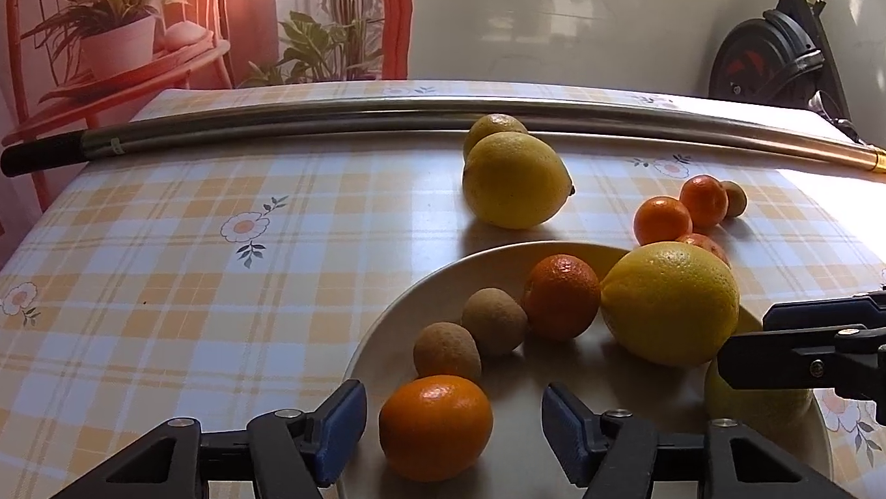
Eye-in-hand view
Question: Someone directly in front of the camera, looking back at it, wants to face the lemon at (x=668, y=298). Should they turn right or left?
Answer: left

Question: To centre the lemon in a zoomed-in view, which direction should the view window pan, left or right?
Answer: right

